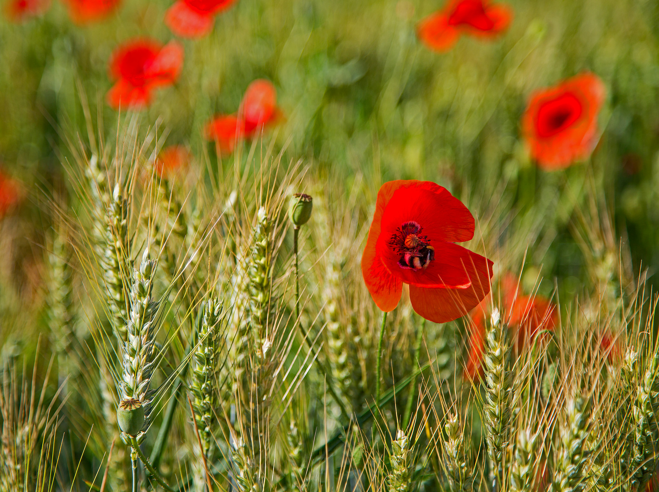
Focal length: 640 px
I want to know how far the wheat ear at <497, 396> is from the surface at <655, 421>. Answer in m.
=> 0.085
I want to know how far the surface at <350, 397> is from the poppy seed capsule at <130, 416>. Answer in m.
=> 0.152
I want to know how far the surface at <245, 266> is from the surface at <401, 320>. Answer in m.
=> 0.136
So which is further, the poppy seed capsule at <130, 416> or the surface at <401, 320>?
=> surface at <401, 320>
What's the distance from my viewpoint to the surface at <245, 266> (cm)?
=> 33.7
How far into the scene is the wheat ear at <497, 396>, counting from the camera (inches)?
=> 12.1
